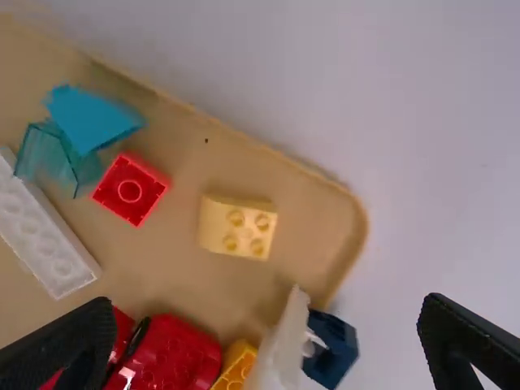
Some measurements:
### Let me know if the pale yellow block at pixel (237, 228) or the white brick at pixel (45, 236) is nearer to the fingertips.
pale yellow block

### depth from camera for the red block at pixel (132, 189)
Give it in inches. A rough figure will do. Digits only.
7

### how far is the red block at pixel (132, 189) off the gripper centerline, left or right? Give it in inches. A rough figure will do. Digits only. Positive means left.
3

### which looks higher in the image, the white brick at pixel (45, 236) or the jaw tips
the white brick at pixel (45, 236)

